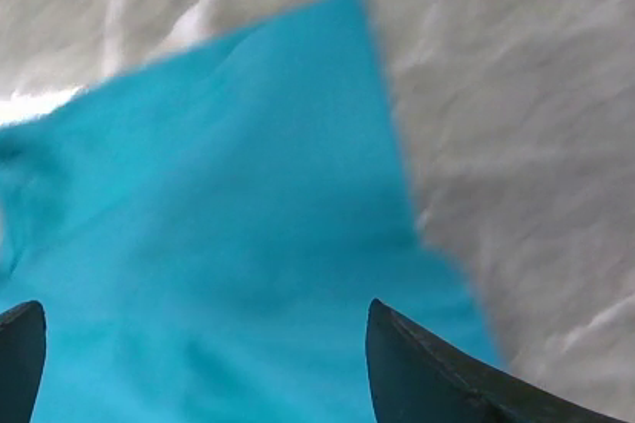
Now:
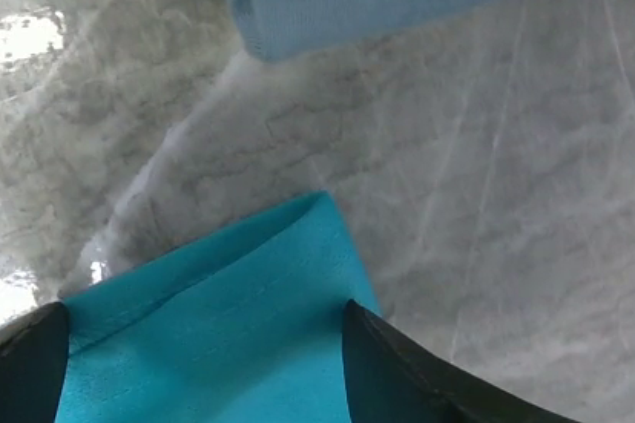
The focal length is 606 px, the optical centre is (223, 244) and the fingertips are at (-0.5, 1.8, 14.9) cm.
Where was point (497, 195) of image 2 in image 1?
[481, 14]
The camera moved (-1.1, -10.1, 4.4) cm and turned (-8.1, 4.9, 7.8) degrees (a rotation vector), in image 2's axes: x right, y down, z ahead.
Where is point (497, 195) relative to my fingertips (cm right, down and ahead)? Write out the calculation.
In image 1: (481, 14)
Lens distortion: small
Without the rotation = (481, 14) rotated by (8.1, -4.9, -7.8) degrees = (397, -113)
Parallax in y = -113 - 195 = -308 px
Pixels from centre = -113 - 244 = -357 px
Depth = (focal length * move down - pixels from centre * move ahead) / parallax = (606 * (-10.1) - (-357) * 4.4) / (-308) = (-6120.6 - (-1570.8)) / (-308) = -4549.8 / (-308) = 14.8 cm
Right of the camera = (x - centre x) * depth / focal length = (497 - 223) * 14.8 / 606 = 6.7 cm
Down from the camera = (y - centre y) * depth / focal length = (195 - 244) * 14.8 / 606 = -1.2 cm
Offset = (right, down, depth) - fingertips = (6.7, -1.2, 14.8) - (-0.5, 1.8, 14.9) = (7.2, -3.0, -0.1) cm
Would closing now pinch that exact spot? no
